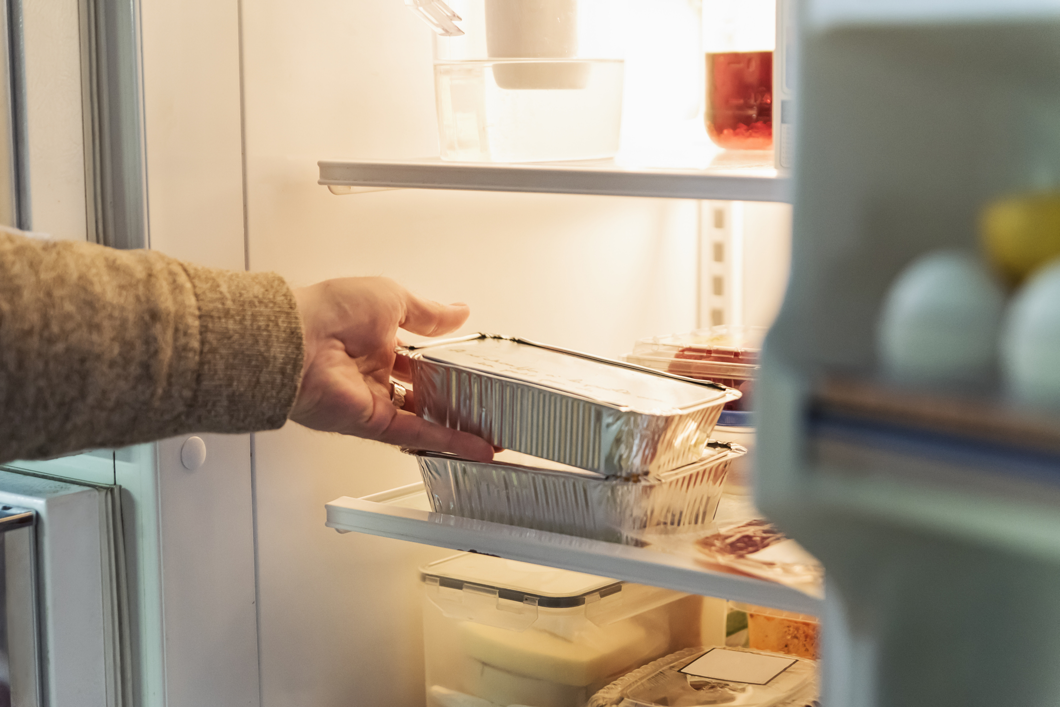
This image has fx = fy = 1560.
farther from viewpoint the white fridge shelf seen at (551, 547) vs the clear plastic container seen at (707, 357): the clear plastic container
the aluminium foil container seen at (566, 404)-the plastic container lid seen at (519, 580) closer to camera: the aluminium foil container
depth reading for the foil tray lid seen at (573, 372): 90 cm
